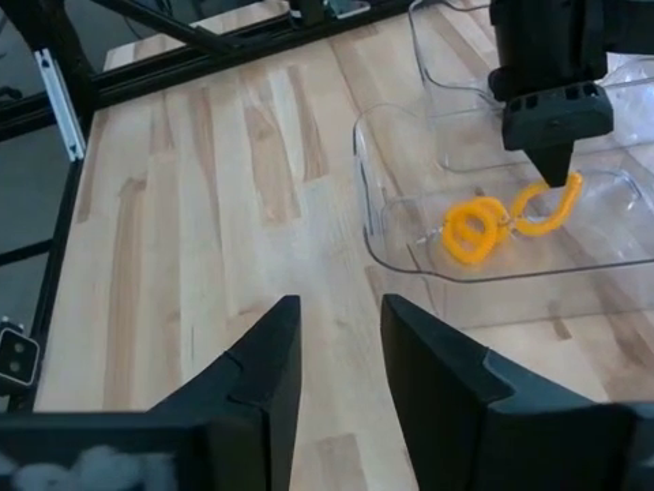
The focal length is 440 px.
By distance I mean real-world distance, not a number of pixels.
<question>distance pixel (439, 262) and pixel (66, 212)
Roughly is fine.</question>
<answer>About 45 centimetres.</answer>
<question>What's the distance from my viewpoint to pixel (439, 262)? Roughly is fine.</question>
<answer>Depth: 40 centimetres.</answer>
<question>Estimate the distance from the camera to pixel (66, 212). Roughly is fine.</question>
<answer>54 centimetres or so.</answer>
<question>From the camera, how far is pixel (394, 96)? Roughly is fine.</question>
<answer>It's 54 centimetres away.</answer>
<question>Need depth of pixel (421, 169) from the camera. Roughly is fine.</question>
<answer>About 46 centimetres.</answer>
